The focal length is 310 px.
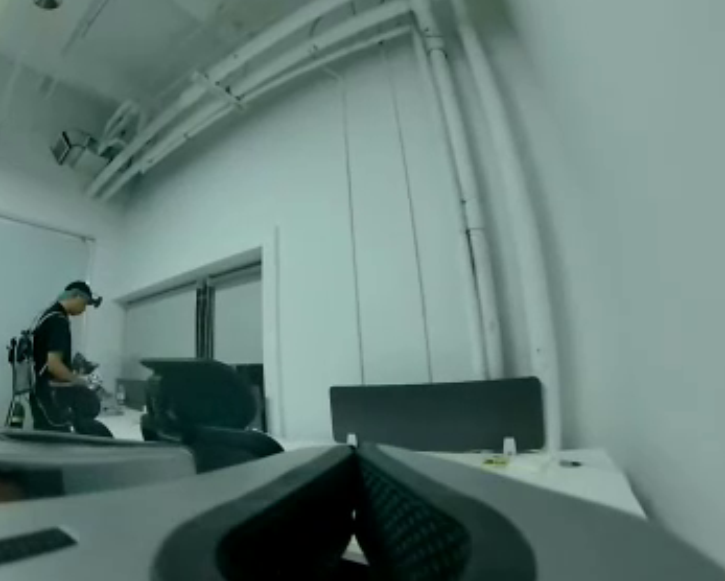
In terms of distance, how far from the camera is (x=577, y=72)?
73.1cm

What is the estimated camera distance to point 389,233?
1372mm

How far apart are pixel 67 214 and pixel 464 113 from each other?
3.28 meters

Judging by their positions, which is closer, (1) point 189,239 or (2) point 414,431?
(2) point 414,431

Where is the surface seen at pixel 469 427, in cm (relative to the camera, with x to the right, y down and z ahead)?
(35.9, 45.9, 98.5)

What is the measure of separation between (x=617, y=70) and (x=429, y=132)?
91.3cm

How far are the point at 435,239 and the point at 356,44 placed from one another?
120.9 centimetres

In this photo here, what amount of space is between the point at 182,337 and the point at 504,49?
2.69 m

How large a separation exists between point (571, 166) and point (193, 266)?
220.5cm

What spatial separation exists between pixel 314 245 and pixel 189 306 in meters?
1.25

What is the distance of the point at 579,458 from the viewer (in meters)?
0.76

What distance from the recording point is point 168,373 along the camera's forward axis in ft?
1.86

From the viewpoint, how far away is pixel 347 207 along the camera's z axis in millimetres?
1496

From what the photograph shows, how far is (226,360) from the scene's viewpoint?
76.81 inches

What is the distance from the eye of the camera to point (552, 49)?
0.86 metres

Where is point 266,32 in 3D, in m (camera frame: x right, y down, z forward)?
(-0.502, -1.371, 1.362)

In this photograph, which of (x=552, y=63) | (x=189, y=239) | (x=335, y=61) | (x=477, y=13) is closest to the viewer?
(x=552, y=63)

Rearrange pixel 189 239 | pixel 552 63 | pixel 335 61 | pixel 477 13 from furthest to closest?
pixel 189 239 → pixel 335 61 → pixel 477 13 → pixel 552 63

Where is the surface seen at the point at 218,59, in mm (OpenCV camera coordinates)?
(-1137, -1842, 2052)

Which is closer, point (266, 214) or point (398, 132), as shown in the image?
point (398, 132)

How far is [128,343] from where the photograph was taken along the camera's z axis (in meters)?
2.55

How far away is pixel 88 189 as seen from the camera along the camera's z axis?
2307 millimetres
